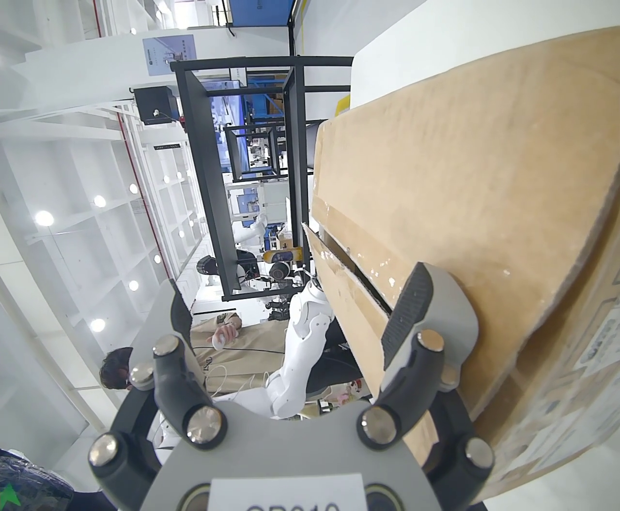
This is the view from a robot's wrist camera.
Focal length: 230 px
- Measure the cardboard at pixel (459, 170) to the surface at (280, 11), straight line.
- 4.241 meters
- Estimate the true distance between the surface at (449, 342) and the surface at (229, 336).
- 1.102 meters
- Taking the surface at (512, 226) as the reference, how far behind it is the surface at (229, 336) in depth?
- 0.994 meters
- How far away does the cardboard at pixel (459, 170) sit from the point where this was shot?
- 0.089 meters
